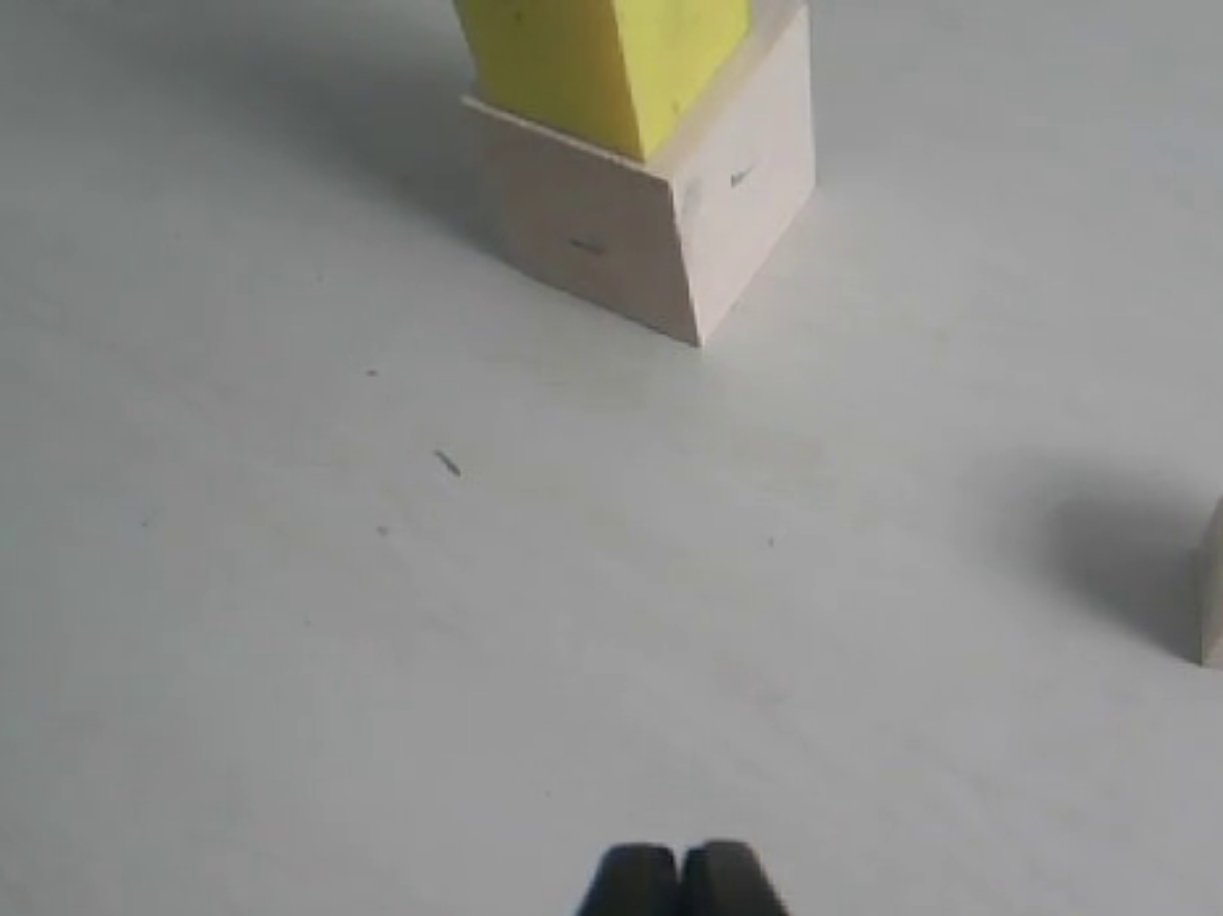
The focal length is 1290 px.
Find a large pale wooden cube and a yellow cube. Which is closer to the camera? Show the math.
Large pale wooden cube: pixel (658, 238), depth ≈ 40.8 cm
Yellow cube: pixel (606, 72), depth ≈ 36.0 cm
Depths: 36.0 < 40.8
Closer to the camera: yellow cube
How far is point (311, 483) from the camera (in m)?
0.45
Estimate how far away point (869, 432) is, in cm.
42.4
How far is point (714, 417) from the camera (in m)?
0.44
